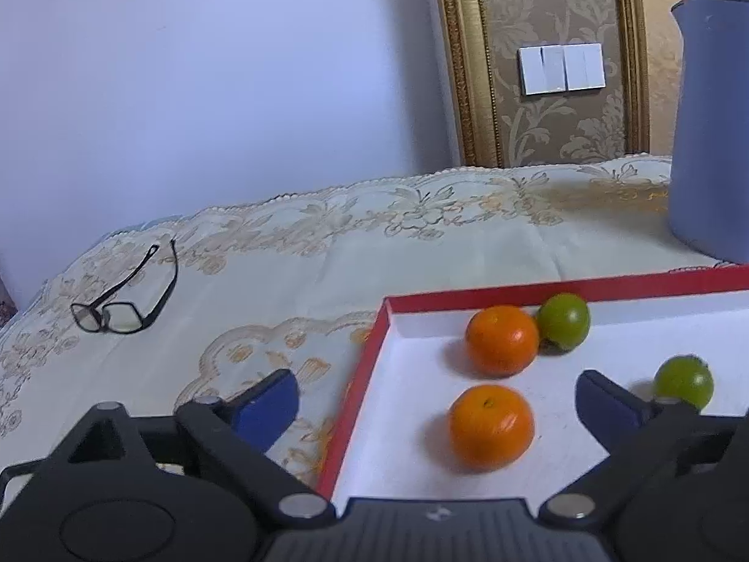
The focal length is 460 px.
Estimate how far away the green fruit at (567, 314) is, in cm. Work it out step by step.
Physical span ≈ 3.3 cm
Edge pixels: (550, 342), (579, 296)
Apparent span = sqrt((579 - 550)^2 + (342 - 296)^2) = 54 px
Depth = focal length * physical span / apparent span = 460 * 3.3 / 54 = 28.1 cm
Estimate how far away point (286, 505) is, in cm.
6.1
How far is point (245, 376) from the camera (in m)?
0.301
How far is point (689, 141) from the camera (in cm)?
34.4
